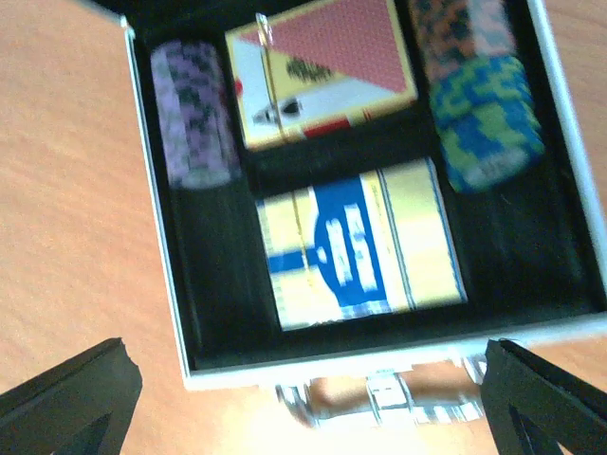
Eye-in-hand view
In this image, the depth of point (45, 50) is roughly 27.1 cm.
Point (494, 301) lies at roughly 16.6 cm from the camera.
The estimated depth of point (144, 382) from the camera is 23.9 cm.
Seen from the camera, point (57, 227) lies at a depth of 26.2 cm.
